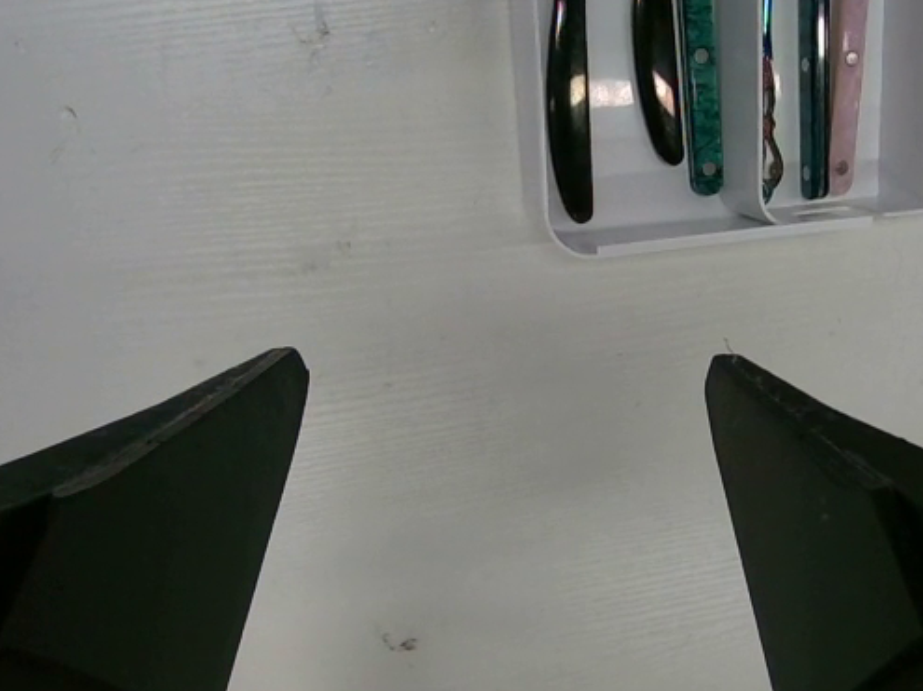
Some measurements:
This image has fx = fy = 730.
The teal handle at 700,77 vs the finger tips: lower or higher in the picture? The teal handle at 700,77 is higher in the picture.
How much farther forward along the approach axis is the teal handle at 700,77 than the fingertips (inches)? To be level with the teal handle at 700,77, the gripper must still advance 6.7 in.
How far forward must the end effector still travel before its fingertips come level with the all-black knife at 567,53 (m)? The fingertips would come level with the all-black knife at 567,53 after a forward move of 0.169 m.
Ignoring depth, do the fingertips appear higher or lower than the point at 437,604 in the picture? In the picture, the fingertips appear higher than the point at 437,604.
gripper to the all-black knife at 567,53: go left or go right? The side of the gripper that the all-black knife at 567,53 is on is the right.
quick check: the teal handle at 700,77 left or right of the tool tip For alignment with the teal handle at 700,77, the direction of travel is right.
